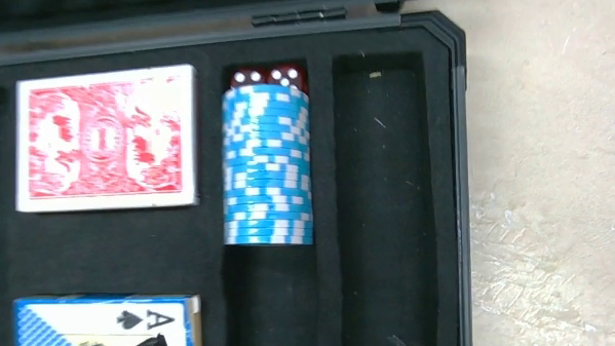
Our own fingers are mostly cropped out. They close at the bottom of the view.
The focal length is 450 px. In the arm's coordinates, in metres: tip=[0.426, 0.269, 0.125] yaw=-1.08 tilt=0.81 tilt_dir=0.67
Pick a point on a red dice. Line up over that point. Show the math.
Red dice: at (289, 75)
Where the gripper would land: (304, 314)
Gap right in the image ≈ -0.003 m
Gap up in the image ≈ 0.111 m
Image right, in the arm's axes = (cos(yaw), sin(yaw)) = (cos(-1.08), sin(-1.08)) = (0.471, -0.882)
Image up, in the arm's axes = (-sin(yaw), cos(yaw)) = (0.882, 0.471)
Move = gap right * image right + gap up * image up = -0.003 * (0.471, -0.882) + 0.111 * (0.882, 0.471) = (0.096, 0.055) m
New position = tip + move = (0.426, 0.269) + (0.096, 0.055) = (0.522, 0.324) m
Length of the move = sqrt(0.096^2 + 0.055^2) = 0.111 m
Lined up to begin with (within 0.02 m)? 0.111 >= 0.02, so no
